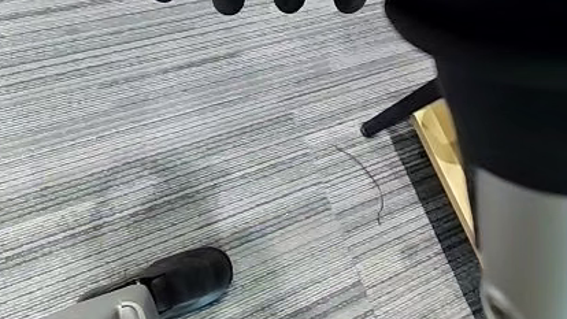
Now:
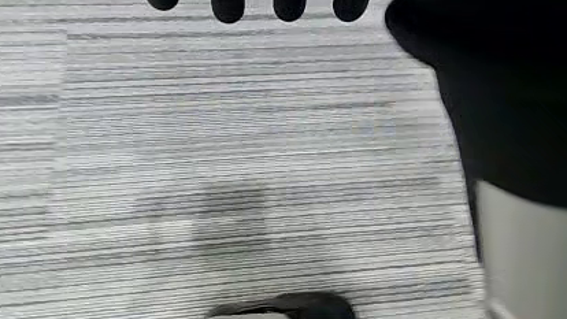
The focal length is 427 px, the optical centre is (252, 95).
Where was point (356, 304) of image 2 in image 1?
[230, 248]
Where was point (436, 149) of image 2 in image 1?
[286, 88]
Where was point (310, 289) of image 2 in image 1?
[183, 248]
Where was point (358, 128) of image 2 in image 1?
[209, 82]
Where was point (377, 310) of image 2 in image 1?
[250, 247]
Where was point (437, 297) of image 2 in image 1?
[302, 220]
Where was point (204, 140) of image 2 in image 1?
[45, 128]
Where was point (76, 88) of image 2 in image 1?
out of view
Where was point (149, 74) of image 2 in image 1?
out of view
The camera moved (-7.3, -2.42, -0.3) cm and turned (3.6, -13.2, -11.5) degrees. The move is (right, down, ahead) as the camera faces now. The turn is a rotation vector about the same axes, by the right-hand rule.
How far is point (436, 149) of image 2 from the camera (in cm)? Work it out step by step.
Match in image 1: (286, 88)
Lens distortion: small
Corrected for the turn = (286, 88) rotated by (-3.6, 13.2, 11.5) degrees = (386, 133)
Parallax in x = 386 - 436 = -50 px
Pixels from centre = 386 - 252 = 134 px
Depth = (focal length * move right - pixels from centre * move ahead) / parallax = (427 * (-7.3) - 134 * (-0.3)) / (-50) = (-3117.1 - (-40.2)) / (-50) = -3076.9 / (-50) = 61.5 cm
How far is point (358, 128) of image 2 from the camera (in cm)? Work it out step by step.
Match in image 1: (209, 82)
Lens distortion: small
Corrected for the turn = (209, 82) rotated by (-3.6, 13.2, 11.5) degrees = (308, 110)
Parallax in x = 308 - 358 = -50 px
Pixels from centre = 308 - 252 = 56 px
Depth = (focal length * move right - pixels from centre * move ahead) / parallax = (427 * (-7.3) - 56 * (-0.3)) / (-50) = (-3117.1 - (-16.8)) / (-50) = -3100.3 / (-50) = 62.0 cm
